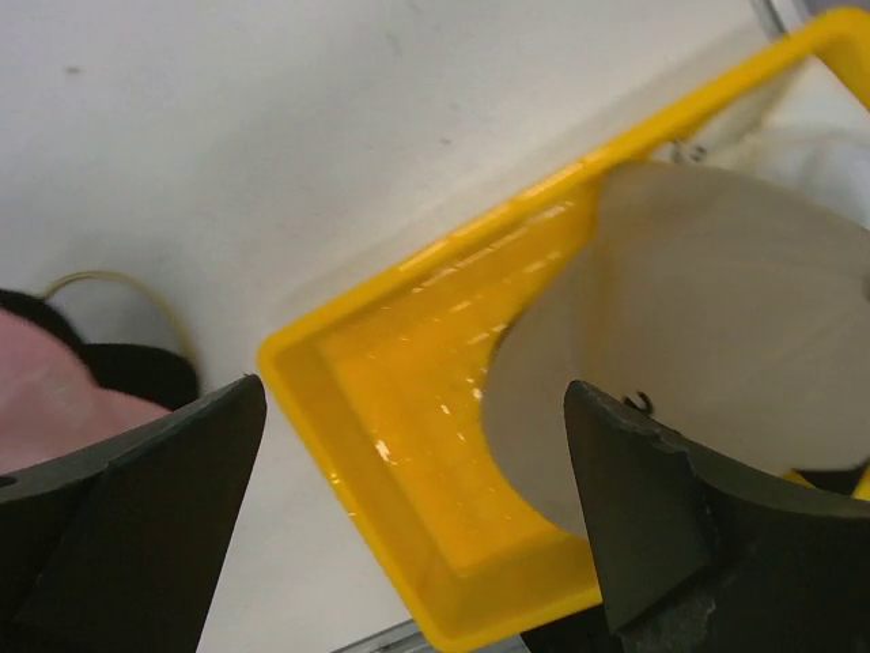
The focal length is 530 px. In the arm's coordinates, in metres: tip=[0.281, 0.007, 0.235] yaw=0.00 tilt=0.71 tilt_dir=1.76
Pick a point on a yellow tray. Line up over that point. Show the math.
Yellow tray: at (375, 377)
Where the gripper would land: (478, 299)
Gap right in the image ≈ -0.073 m
Gap up in the image ≈ -0.059 m
Image right, in the arm's axes = (cos(yaw), sin(yaw)) = (cos(0.00), sin(0.00)) = (1.000, 0.000)
Image up, in the arm's axes = (-sin(yaw), cos(yaw)) = (0.000, 1.000)
Move = gap right * image right + gap up * image up = -0.073 * (1.000, 0.000) + (-0.059) * (0.000, 1.000) = (-0.073, -0.059) m
New position = tip + move = (0.281, 0.007) + (-0.073, -0.059) = (0.208, -0.052) m
Distance to move = sqrt((-0.073)^2 + (-0.059)^2) = 0.094 m
Lined up before moving (within 0.02 m)? 0.094 >= 0.02, so no
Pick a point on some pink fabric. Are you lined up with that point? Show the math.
Pink fabric: at (56, 414)
Where the gripper would land: (478, 299)
Gap right in the image ≈ -0.195 m
Gap up in the image ≈ -0.044 m
Image right, in the arm's axes = (cos(yaw), sin(yaw)) = (cos(0.00), sin(0.00)) = (1.000, 0.000)
Image up, in the arm's axes = (-sin(yaw), cos(yaw)) = (0.000, 1.000)
Move = gap right * image right + gap up * image up = -0.195 * (1.000, 0.000) + (-0.044) * (0.000, 1.000) = (-0.195, -0.044) m
New position = tip + move = (0.281, 0.007) + (-0.195, -0.044) = (0.086, -0.037) m
Distance to move = sqrt((-0.195)^2 + (-0.044)^2) = 0.200 m
Lined up (within 0.02 m)? 0.200 >= 0.02, so no
